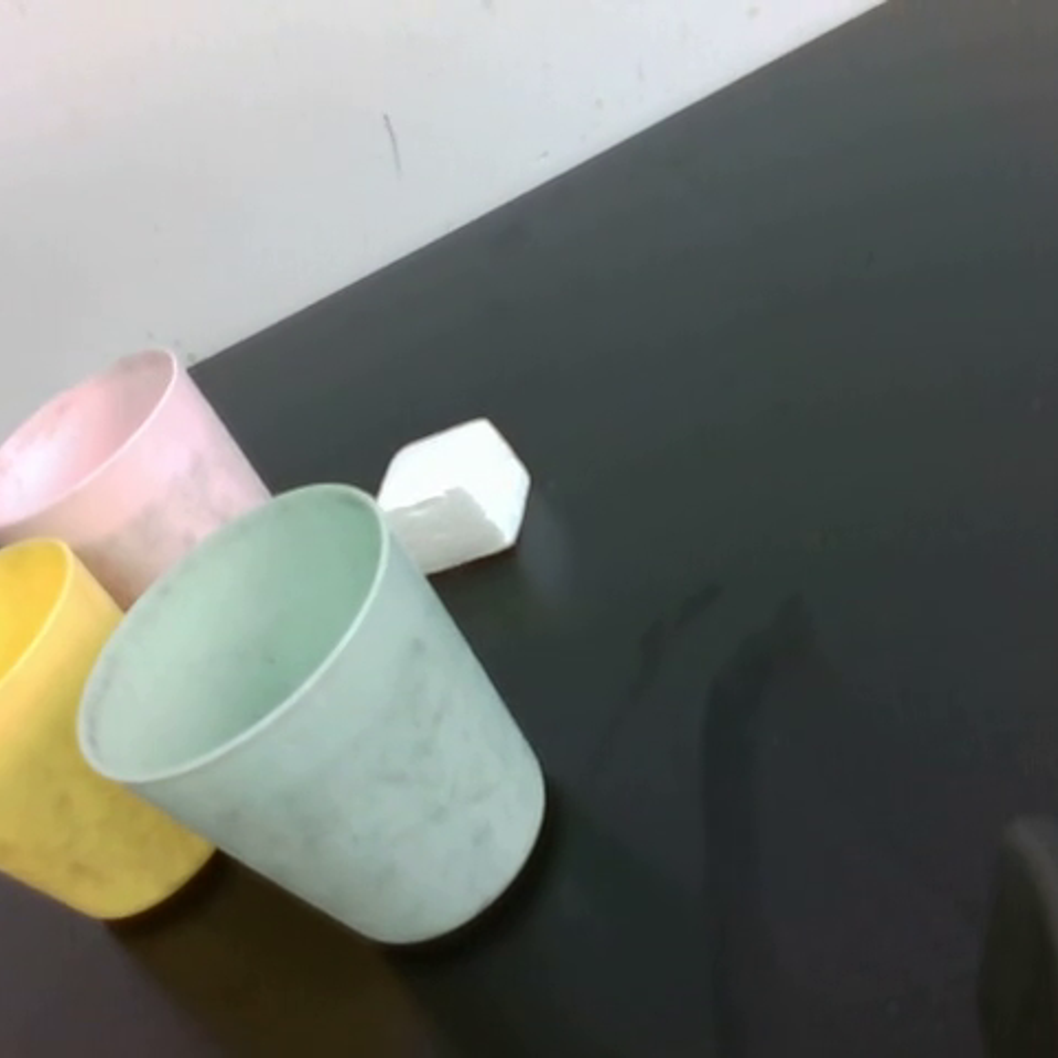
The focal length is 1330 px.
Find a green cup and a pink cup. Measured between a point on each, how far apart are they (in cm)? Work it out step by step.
Green cup: at (362, 792), depth ≈ 26.6 cm
Pink cup: at (126, 468), depth ≈ 37.9 cm
Gap across the image ≈ 10.8 cm
Depth gap = 37.9 − 26.6 = 11.3 cm
Straight-line distance = √(gap across the image² + depth gap²) = √(10.8² + 11.3²) = 15.6 cm
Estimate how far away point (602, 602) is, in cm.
35.2
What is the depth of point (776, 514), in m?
0.34
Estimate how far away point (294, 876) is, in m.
0.28
